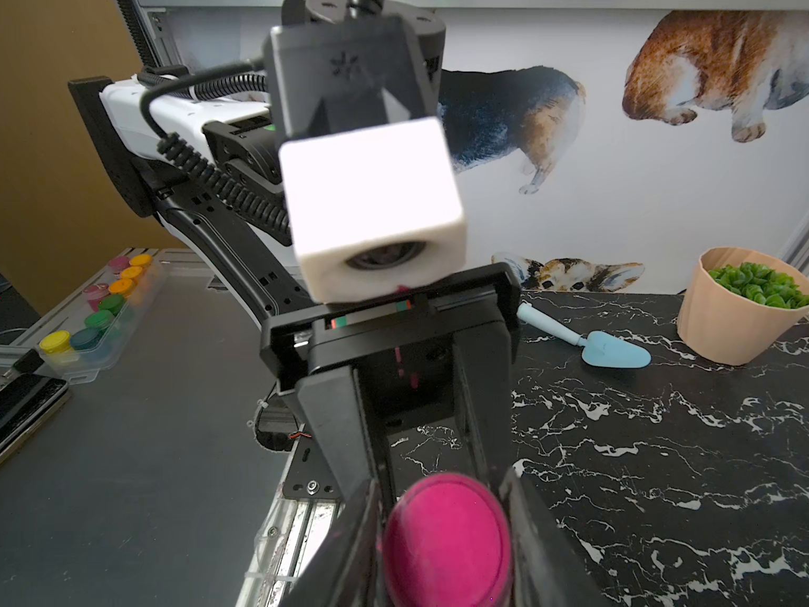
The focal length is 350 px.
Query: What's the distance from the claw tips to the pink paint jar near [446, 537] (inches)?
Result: About 1.0 inches
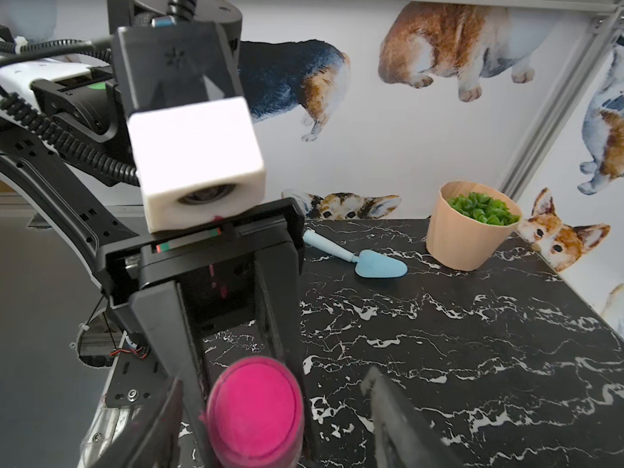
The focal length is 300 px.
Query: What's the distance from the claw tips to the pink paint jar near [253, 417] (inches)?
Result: About 0.4 inches
